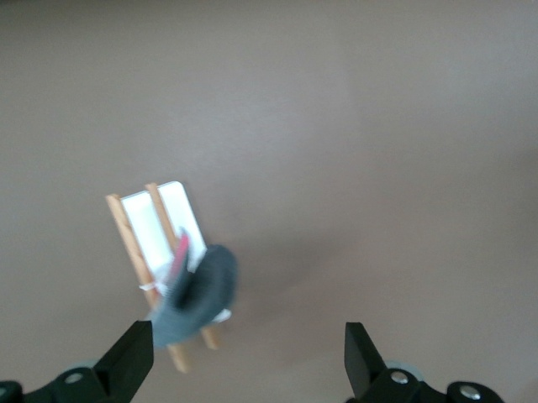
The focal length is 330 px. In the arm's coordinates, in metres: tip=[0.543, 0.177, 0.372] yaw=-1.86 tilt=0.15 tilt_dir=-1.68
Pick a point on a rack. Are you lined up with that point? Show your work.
Rack: at (147, 222)
Spot straight below the gripper: (231, 229)
Gap right in the image ≈ -0.132 m
Gap up in the image ≈ 0.017 m
Image right, in the arm's axes = (cos(yaw), sin(yaw)) = (cos(-1.86), sin(-1.86)) = (-0.285, -0.958)
Image up, in the arm's axes = (-sin(yaw), cos(yaw)) = (0.958, -0.285)
Move = gap right × image right + gap up × image up = -0.132 × (-0.285, -0.958) + 0.017 × (0.958, -0.285) = (0.054, 0.122) m
New position = tip + move = (0.543, 0.177) + (0.054, 0.122) = (0.597, 0.299) m
Distance to move = √(0.054² + 0.122²) = 0.133 m
Lined up (within 0.02 m)? 0.133 ≥ 0.02, so no
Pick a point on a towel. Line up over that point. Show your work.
Towel: at (197, 298)
Spot straight below the gripper: (231, 229)
Gap right in the image ≈ -0.044 m
Gap up in the image ≈ -0.054 m
Image right, in the arm's axes = (cos(yaw), sin(yaw)) = (cos(-1.86), sin(-1.86)) = (-0.285, -0.958)
Image up, in the arm's axes = (-sin(yaw), cos(yaw)) = (0.958, -0.285)
Move = gap right × image right + gap up × image up = -0.044 × (-0.285, -0.958) + (-0.054) × (0.958, -0.285) = (-0.039, 0.058) m
New position = tip + move = (0.543, 0.177) + (-0.039, 0.058) = (0.504, 0.235) m
Distance to move = √((-0.039)² + 0.058²) = 0.070 m
Already lined up (within 0.02 m)? 0.070 ≥ 0.02, so no
